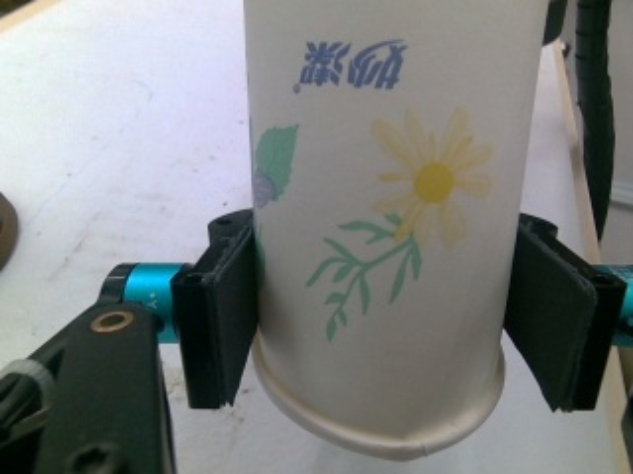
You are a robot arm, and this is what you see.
Give me the range from the camera to the cup located at (394, 198). Answer in a sentence. The cup located at (394, 198) has a depth from the camera of 7.4cm.
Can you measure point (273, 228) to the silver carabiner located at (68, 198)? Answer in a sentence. I can't answer that: there isn't a silver carabiner in the photo.
Next, the distance between point (473, 421) and point (82, 68). Answer in a sentence. The distance from point (473, 421) to point (82, 68) is 40.6cm.
